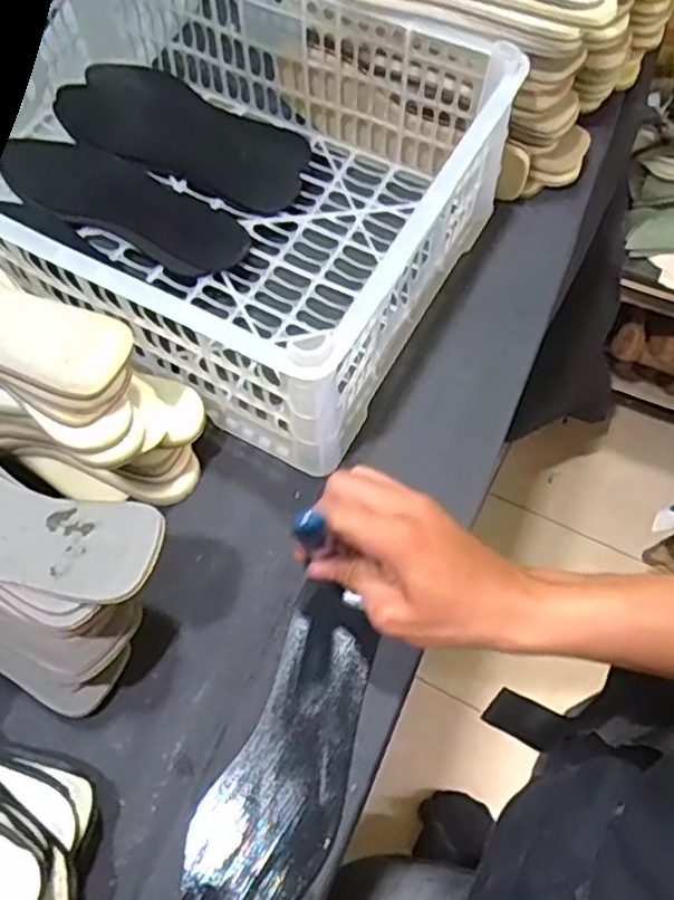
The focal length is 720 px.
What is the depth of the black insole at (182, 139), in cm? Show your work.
Edges: (61, 88), (300, 188)
Physical size: about 24.7 cm
Size in the image = sqrt((300 - 61)^2 + (188 - 88)^2) = 259 px
Depth = focal length * physical size / size in the image = 720 * 24.7 / 259 = 68.7 cm
